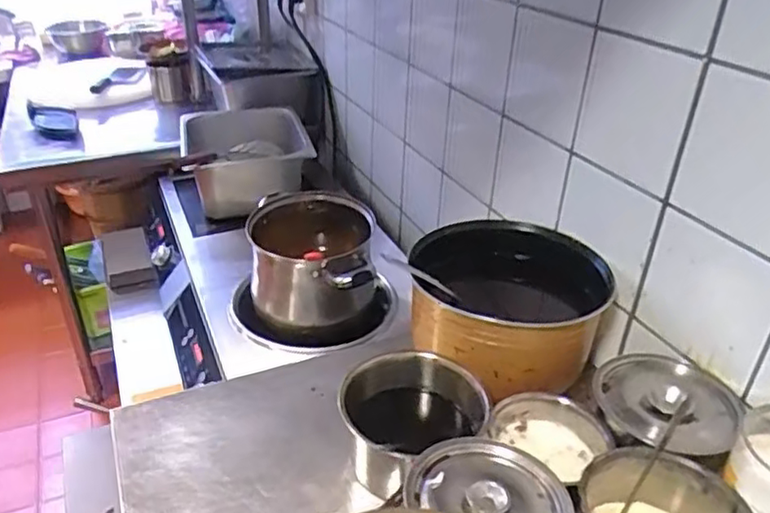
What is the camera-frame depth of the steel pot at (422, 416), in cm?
67.6
